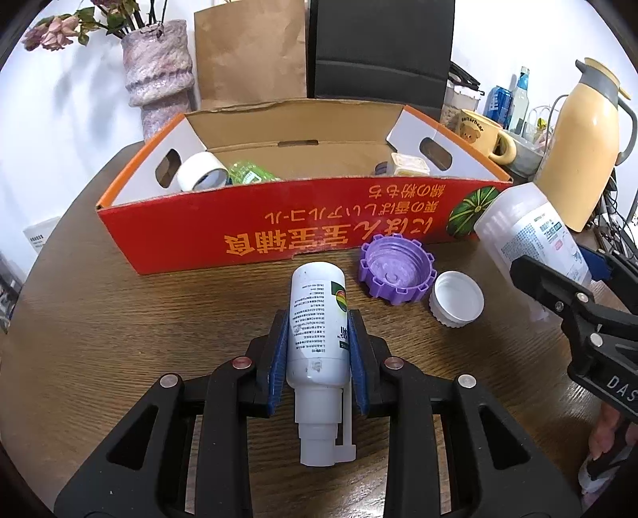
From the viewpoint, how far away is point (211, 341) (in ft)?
0.44

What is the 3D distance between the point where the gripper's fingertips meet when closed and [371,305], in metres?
0.04

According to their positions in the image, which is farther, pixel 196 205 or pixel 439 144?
pixel 439 144

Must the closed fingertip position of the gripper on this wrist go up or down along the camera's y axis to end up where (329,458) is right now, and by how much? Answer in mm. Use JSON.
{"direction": "down", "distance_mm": 51}

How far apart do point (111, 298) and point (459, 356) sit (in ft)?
0.86

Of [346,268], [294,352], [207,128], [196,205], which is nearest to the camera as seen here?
[294,352]

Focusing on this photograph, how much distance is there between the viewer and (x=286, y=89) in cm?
36.1

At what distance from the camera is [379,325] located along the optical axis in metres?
0.15

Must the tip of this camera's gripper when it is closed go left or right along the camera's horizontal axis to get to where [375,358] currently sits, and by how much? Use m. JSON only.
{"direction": "right", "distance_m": 0.021}

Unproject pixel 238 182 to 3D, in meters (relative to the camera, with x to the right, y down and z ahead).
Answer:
(-0.074, -0.066, 0.216)

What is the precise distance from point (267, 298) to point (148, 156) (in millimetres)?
173

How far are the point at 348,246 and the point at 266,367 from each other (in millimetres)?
122

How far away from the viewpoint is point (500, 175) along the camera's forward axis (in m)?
0.17

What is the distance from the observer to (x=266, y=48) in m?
0.30

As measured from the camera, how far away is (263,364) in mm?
75

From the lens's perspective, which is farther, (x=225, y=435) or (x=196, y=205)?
(x=196, y=205)

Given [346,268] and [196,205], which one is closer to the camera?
[196,205]

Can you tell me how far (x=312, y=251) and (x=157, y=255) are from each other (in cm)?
11.5

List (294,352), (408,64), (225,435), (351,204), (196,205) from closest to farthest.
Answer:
(225,435) < (294,352) < (196,205) < (351,204) < (408,64)

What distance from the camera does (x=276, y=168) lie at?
27.8 centimetres

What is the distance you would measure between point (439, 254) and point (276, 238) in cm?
13.5

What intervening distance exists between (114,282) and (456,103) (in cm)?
61.1

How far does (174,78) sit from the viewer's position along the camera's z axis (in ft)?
0.91

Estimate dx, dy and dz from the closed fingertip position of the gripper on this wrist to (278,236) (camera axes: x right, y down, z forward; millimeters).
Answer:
(-25, -46, 29)

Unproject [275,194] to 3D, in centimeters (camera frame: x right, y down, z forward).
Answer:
(-2.3, -3.2, 13.3)

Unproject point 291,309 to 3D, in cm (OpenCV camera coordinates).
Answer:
(-1.2, 2.7, 11.3)

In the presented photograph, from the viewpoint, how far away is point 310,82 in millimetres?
351
